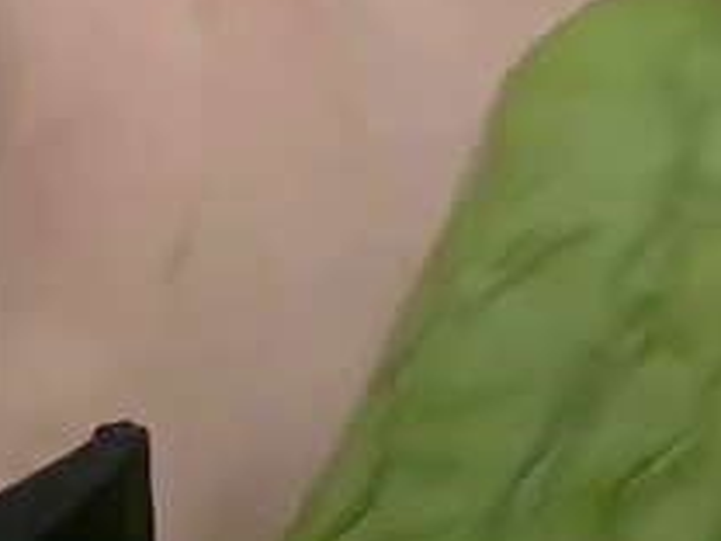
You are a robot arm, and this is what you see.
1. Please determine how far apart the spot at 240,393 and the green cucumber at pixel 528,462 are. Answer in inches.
That's roughly 2.0 inches.
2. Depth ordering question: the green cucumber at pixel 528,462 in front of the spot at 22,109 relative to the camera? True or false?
True
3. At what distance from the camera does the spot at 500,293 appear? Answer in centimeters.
It's 9.9 centimeters away.
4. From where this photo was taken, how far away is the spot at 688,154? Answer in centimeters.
Roughly 10.0 centimeters from the viewpoint.
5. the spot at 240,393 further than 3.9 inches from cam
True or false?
True
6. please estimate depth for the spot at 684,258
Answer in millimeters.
98 millimeters or so.
